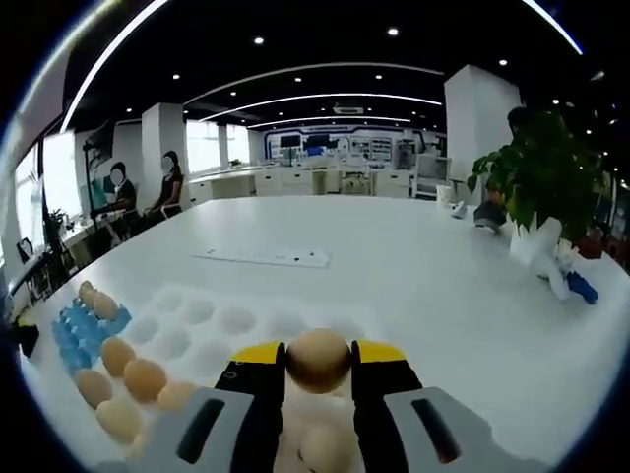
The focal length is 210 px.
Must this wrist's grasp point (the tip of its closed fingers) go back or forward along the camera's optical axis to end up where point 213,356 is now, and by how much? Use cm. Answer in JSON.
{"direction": "forward", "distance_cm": 2.4}

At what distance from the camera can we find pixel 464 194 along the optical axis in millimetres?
2269

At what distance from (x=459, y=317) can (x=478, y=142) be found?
312.2 centimetres

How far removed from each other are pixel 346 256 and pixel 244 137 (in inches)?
269.93

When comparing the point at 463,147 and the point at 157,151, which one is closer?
the point at 463,147

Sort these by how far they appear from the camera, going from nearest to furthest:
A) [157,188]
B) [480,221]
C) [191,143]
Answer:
[480,221] < [157,188] < [191,143]

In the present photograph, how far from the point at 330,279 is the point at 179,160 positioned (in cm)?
480.4

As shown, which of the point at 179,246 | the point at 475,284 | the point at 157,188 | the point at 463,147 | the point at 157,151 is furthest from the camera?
the point at 157,188

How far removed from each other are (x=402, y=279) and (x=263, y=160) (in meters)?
6.673

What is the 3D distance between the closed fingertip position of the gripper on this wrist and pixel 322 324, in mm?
70

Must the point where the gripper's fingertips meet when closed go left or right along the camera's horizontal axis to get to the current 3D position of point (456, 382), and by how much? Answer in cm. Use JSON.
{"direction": "right", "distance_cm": 12.4}

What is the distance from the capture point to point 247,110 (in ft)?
16.684

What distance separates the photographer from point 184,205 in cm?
304.5

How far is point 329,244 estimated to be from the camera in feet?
1.464

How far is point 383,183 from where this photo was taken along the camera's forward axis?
2444mm

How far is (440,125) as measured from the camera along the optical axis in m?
4.850

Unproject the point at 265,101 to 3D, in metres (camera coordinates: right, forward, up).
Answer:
(-1.394, 4.425, 3.790)

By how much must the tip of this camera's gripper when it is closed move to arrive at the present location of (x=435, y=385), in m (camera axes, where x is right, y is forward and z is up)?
(0.101, 0.013, -0.079)

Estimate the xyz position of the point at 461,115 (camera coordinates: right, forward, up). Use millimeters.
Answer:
(2271, 2238, 2042)

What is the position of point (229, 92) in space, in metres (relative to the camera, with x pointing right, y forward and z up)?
(-2.076, 3.601, 3.586)

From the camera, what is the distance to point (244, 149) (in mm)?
5914

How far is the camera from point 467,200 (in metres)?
2.280

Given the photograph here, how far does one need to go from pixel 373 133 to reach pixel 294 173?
421.1 cm

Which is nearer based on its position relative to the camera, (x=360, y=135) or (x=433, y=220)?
(x=433, y=220)

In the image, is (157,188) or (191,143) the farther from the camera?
(191,143)

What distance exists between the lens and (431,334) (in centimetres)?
20.2

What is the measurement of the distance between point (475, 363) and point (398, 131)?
6.703m
